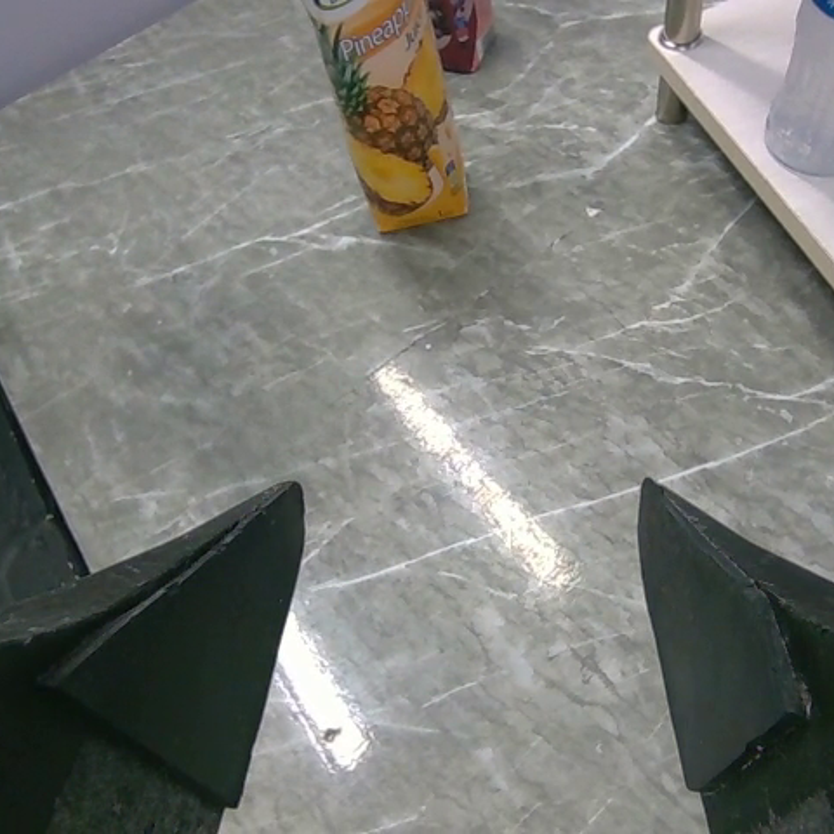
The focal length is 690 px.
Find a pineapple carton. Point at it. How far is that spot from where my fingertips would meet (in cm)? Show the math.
Where the fingertips would meet: pixel (466, 498), depth: about 14.9 cm
Pineapple carton: pixel (376, 42), depth: about 38.0 cm
Ahead = object depth - fingertip depth = 38.0 - 14.9 = 23.1 cm
Right of the fingertips: about -5.9 cm
Down from the fingertips: about -22.6 cm
Distance = sqrt(ahead^2 + right^2 + down^2) = sqrt(23.1^2 + (-5.9)^2 + (-22.6)^2) = 32.9 cm
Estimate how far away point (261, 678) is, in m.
0.122
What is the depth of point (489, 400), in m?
0.440
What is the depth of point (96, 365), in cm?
49.4
